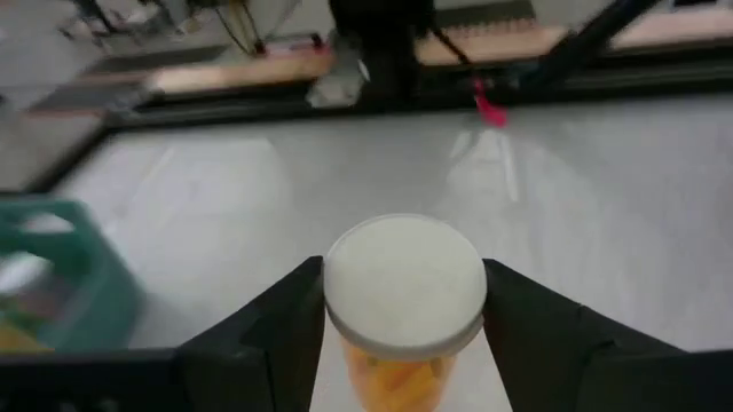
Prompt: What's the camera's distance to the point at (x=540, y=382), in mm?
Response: 74 millimeters.

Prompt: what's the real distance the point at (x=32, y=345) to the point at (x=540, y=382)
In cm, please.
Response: 28.9 centimeters.

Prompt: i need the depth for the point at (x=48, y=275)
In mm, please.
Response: 229 millimeters.

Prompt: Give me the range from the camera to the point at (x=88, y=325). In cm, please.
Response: 21.5 centimeters.

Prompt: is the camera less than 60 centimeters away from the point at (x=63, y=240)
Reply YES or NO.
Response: YES.

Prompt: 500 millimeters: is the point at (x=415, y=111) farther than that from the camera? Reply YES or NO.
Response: NO.

